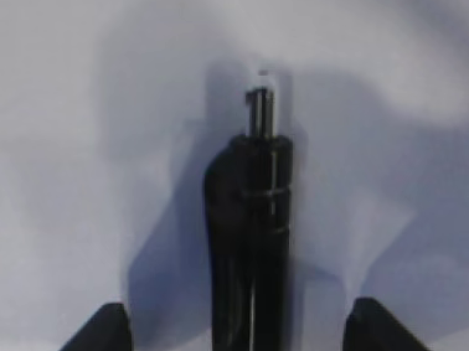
Query: Where's the pen relative to you, gripper frame, all three ways (cm)?
Result: 0.4 centimeters to the right, then 1.1 centimeters up, then 0.7 centimeters back
